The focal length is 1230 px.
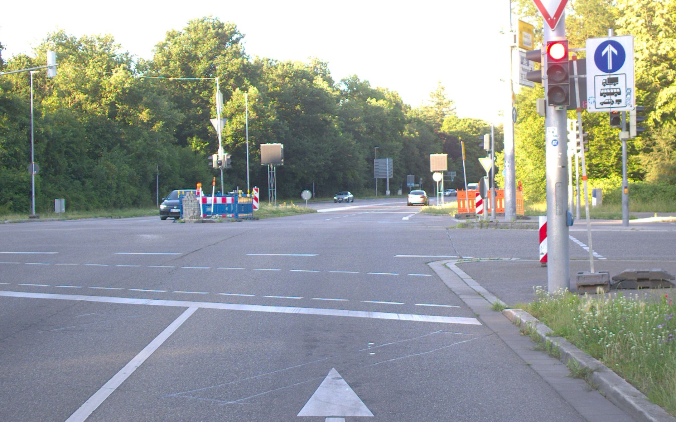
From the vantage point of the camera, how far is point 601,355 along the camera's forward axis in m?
9.92

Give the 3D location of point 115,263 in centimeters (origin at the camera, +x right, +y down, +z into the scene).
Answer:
(-407, 95, 2241)

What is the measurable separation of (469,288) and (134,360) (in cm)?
745

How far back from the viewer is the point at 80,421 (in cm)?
773

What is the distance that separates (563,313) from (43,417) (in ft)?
20.6

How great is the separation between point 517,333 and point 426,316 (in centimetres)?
163

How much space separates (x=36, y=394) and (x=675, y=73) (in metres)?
68.4

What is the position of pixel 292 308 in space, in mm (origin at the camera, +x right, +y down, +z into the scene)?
(-532, 1137, 14410)

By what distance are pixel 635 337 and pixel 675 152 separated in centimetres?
5799

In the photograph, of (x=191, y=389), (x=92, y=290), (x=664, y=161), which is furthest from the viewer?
(x=664, y=161)

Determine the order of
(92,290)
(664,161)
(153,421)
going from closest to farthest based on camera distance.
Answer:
(153,421) < (92,290) < (664,161)

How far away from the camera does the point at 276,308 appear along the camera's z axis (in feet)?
47.2

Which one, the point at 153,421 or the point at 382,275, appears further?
the point at 382,275

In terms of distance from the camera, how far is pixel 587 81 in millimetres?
15225

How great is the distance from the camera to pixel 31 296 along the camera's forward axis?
16.0 meters

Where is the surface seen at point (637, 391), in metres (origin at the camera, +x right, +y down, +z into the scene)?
(2.07, 1.24, 8.48)

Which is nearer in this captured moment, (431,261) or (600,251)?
(431,261)

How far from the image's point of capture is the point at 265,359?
10.6 metres

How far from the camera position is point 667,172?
64.7m

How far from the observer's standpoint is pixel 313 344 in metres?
11.3

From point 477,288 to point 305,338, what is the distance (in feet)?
18.5

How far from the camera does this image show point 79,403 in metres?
8.35

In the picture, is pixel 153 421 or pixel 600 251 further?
pixel 600 251
